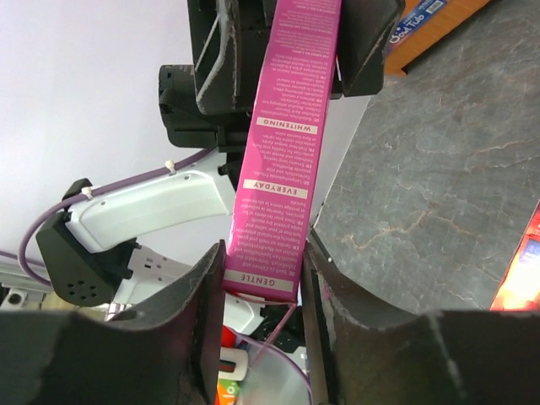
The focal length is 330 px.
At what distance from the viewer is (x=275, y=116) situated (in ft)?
0.473

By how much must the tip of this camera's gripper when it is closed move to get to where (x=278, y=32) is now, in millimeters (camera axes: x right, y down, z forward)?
(6, -101, 5)

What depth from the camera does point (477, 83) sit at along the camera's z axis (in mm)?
395

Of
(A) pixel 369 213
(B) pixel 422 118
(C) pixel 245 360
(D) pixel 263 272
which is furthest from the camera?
(C) pixel 245 360

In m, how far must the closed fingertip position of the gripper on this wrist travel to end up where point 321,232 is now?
0.548

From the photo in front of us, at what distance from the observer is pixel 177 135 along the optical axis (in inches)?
11.79

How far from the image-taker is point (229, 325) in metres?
0.467

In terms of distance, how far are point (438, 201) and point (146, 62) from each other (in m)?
0.556

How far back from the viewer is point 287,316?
1.535ft

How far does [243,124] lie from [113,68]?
0.442 metres

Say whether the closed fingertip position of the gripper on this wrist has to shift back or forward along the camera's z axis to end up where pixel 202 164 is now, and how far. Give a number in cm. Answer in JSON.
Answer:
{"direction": "forward", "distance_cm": 18.2}

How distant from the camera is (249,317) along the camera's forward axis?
1.502 feet

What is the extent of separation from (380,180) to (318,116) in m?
0.420

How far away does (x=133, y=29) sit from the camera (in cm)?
59.5

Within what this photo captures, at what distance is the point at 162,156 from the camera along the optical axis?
68.9 centimetres

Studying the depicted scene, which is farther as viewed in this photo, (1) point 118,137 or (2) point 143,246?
(1) point 118,137

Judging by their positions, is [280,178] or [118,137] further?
[118,137]

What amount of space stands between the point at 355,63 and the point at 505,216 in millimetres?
261

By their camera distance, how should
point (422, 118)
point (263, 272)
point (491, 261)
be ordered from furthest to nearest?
point (422, 118), point (491, 261), point (263, 272)

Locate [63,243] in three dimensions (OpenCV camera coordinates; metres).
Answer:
(-0.212, 0.042, 0.338)

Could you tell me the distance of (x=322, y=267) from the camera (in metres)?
0.109

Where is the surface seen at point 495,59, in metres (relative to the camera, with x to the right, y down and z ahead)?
(0.264, -0.167, 0.378)

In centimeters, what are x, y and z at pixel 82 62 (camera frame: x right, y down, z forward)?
(-34.3, -25.8, 60.0)

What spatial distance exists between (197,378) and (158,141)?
656 millimetres

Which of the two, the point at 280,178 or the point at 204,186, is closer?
the point at 280,178

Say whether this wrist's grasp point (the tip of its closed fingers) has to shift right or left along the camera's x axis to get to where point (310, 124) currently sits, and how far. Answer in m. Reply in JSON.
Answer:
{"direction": "right", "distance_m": 0.020}

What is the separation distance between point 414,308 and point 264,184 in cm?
34.4
